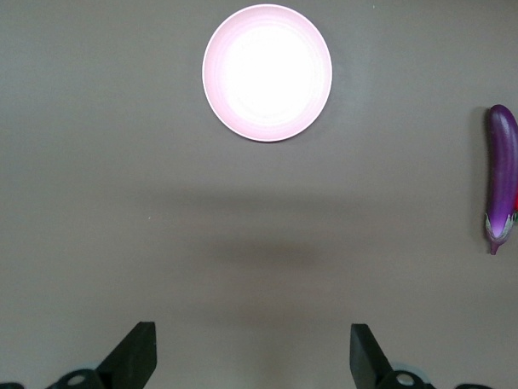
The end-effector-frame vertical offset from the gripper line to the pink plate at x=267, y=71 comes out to 23.9cm up.
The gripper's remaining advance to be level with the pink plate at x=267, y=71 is 37.1cm.
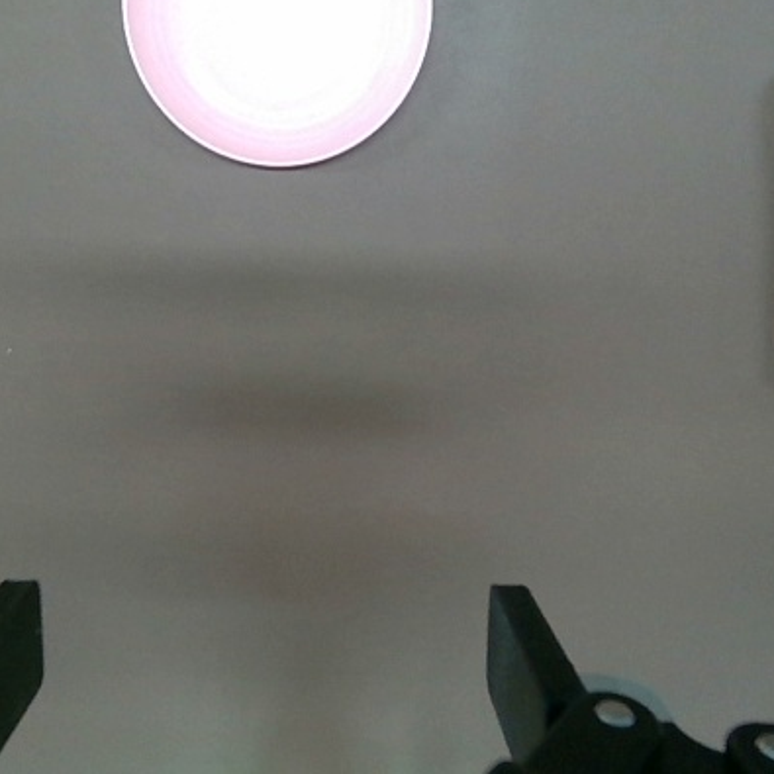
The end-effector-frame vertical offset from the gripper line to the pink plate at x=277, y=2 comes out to 23.4cm up.
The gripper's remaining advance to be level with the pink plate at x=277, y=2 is 35.2cm.
